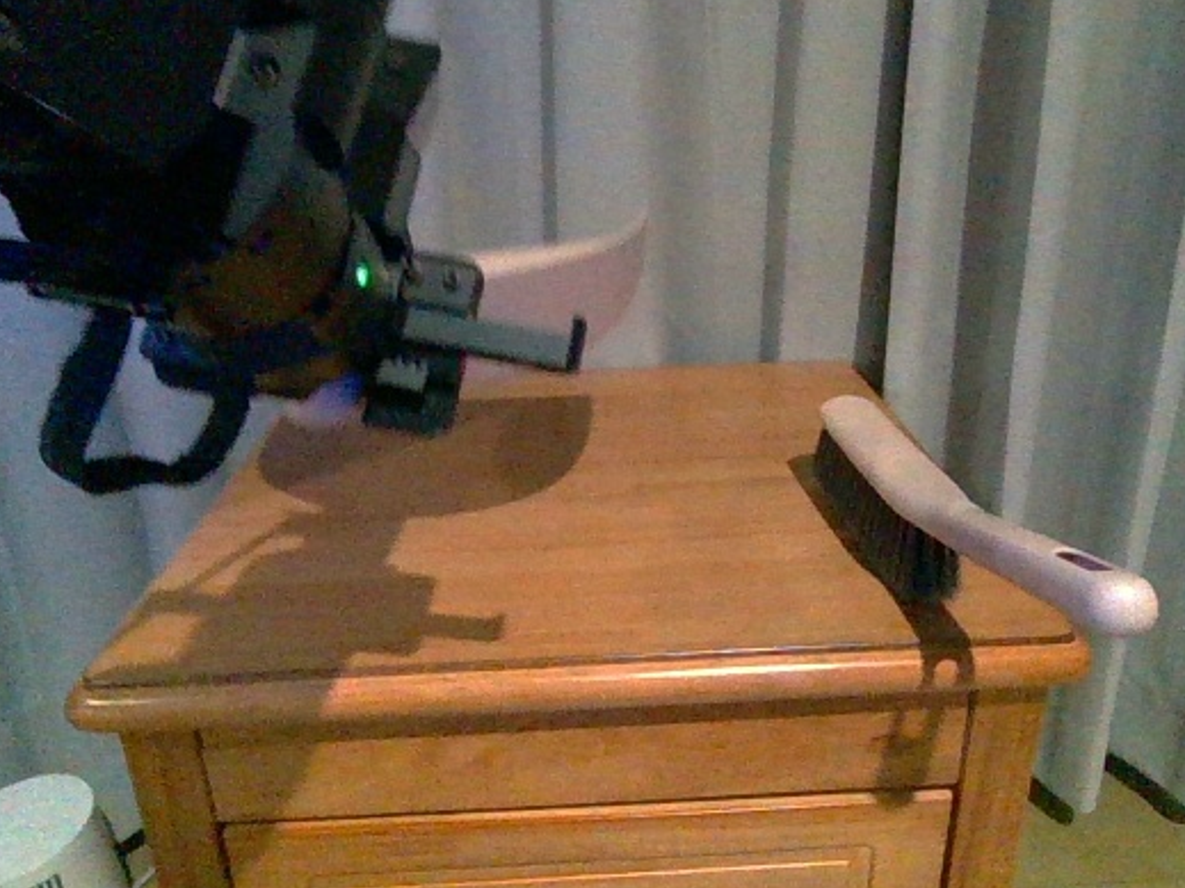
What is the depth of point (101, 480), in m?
0.188
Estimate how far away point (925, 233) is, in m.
0.736
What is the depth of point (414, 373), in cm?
28.6
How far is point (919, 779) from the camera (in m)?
0.486
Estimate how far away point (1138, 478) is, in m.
0.833
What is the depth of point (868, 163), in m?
0.727
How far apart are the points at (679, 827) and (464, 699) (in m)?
0.132
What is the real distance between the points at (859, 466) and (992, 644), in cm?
12.7
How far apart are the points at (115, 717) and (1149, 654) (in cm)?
100.0
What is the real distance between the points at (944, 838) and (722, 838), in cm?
13.3
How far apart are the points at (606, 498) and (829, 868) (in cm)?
23.8
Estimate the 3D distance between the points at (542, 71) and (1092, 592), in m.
0.580
